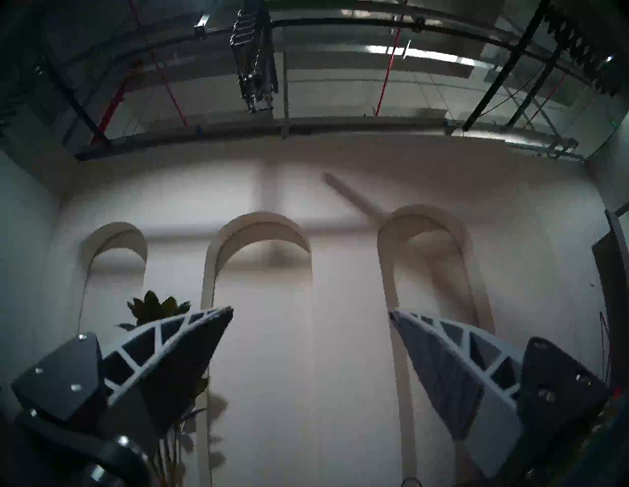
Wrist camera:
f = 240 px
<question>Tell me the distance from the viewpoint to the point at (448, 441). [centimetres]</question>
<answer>139.8</answer>
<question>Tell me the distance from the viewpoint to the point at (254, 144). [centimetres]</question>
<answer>216.7</answer>
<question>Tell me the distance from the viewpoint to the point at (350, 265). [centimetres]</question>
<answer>171.8</answer>
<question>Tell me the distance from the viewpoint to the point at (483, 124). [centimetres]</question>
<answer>232.3</answer>
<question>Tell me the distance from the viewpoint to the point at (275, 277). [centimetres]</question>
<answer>188.5</answer>
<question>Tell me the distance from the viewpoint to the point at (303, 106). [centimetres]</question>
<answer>381.4</answer>
